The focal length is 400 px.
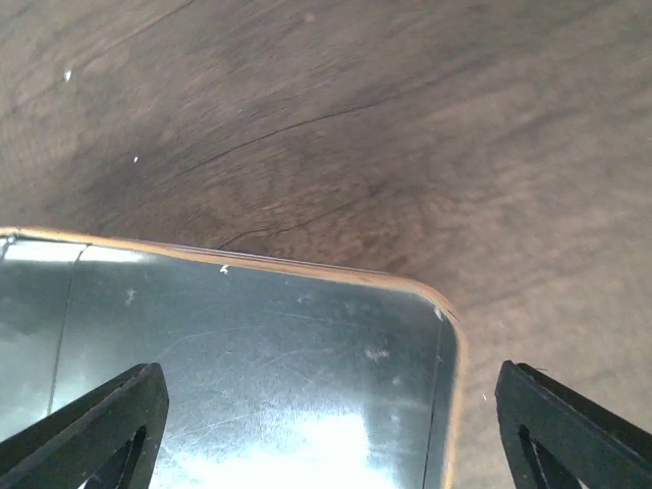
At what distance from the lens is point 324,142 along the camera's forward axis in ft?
0.616

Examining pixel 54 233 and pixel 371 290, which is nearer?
pixel 371 290

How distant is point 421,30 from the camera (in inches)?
7.25

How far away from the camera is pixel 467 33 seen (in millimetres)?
181

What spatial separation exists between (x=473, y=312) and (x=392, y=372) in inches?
1.73

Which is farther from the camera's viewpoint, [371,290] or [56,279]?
[56,279]

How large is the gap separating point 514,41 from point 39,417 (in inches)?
11.57

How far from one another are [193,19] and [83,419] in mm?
202

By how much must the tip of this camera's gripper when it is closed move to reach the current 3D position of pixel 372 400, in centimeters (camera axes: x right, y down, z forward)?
(2.0, 3.5, 8.0)

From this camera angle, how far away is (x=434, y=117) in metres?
0.180

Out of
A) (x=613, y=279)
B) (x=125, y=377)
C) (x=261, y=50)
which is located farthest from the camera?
(x=261, y=50)

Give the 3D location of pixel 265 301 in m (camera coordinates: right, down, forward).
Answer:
(-0.027, 0.026, 0.186)

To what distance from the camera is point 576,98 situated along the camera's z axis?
0.562 ft

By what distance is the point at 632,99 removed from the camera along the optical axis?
168 mm

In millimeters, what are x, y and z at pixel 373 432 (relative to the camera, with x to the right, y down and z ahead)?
(22, 83, 174)

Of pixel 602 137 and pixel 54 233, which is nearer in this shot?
pixel 602 137

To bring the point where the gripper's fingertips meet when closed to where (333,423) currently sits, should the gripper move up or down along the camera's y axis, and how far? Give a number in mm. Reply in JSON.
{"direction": "down", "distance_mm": 46}

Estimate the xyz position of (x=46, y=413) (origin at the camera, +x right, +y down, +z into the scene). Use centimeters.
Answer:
(-14.2, 8.6, 20.0)

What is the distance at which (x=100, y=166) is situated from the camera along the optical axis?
206mm

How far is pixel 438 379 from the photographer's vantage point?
172mm

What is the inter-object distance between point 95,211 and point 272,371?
0.123m

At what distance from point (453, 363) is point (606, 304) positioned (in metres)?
0.067

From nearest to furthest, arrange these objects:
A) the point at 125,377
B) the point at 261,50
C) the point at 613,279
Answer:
the point at 125,377, the point at 613,279, the point at 261,50

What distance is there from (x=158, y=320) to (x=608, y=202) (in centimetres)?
21.1

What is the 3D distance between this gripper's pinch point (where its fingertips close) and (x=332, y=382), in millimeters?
88

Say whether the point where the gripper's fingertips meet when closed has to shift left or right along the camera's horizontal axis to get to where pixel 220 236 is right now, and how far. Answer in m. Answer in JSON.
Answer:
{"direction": "left", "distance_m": 0.052}

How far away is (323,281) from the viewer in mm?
183
